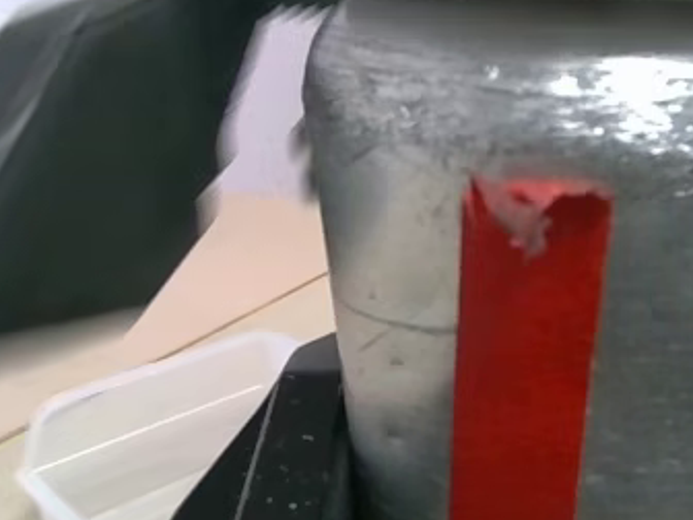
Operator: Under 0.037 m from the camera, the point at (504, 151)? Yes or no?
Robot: no
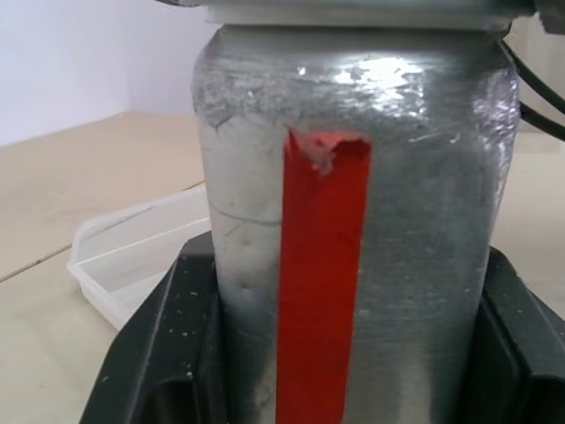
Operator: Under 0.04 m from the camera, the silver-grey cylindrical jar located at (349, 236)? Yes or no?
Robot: no
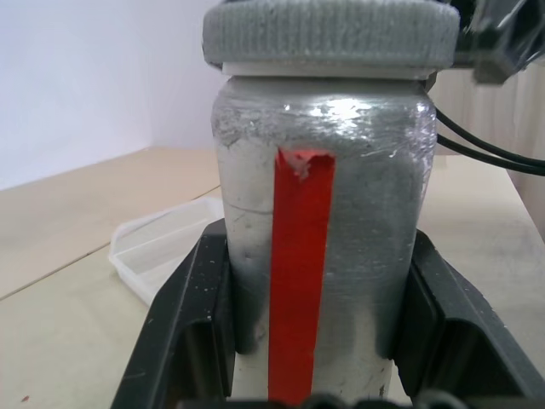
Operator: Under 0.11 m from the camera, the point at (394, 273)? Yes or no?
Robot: yes
